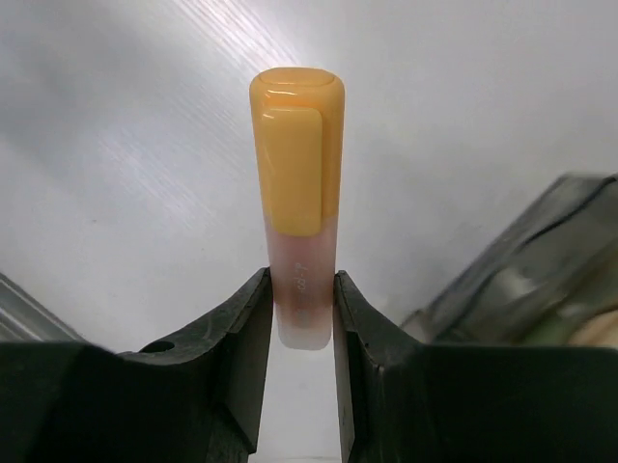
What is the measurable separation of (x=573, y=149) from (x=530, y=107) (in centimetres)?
4.7

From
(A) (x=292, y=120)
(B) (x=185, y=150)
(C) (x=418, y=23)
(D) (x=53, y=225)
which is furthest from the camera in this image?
(D) (x=53, y=225)

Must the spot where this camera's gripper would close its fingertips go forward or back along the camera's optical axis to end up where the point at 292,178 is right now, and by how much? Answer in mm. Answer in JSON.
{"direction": "back", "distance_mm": 46}

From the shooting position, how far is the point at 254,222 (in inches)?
12.64

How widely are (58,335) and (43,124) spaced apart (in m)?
0.201

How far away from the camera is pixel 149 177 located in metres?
0.317

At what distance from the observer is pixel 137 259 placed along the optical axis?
0.339 meters

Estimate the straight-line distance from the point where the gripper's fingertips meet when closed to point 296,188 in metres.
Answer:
0.053

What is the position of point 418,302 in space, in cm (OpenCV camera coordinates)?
(8.8, 6.4, 32.8)

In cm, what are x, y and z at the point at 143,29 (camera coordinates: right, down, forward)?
(-13.3, -15.2, 28.7)

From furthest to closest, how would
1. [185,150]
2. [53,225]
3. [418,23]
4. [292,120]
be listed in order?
[53,225] → [185,150] → [418,23] → [292,120]

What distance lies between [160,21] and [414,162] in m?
0.222

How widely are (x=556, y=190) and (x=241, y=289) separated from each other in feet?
0.853

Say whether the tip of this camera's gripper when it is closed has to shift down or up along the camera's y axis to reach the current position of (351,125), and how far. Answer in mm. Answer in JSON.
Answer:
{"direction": "up", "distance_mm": 99}

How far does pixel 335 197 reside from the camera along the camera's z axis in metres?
0.112

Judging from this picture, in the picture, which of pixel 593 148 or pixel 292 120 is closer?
pixel 292 120

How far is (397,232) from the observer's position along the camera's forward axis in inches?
12.36

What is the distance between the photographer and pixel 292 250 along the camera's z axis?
4.79 inches

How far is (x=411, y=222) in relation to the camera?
1.020 ft

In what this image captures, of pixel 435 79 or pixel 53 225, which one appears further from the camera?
pixel 53 225

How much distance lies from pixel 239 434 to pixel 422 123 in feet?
0.856

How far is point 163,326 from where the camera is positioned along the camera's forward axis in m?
0.355

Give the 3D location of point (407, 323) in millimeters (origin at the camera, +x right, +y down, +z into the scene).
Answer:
(78, 82, 329)

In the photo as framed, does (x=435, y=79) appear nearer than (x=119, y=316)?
Yes

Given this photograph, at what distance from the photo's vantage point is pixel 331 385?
35.8cm

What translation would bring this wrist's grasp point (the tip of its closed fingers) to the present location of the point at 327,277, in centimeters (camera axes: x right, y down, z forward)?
(1.0, -0.2, -1.3)

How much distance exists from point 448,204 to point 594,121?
12.1 cm
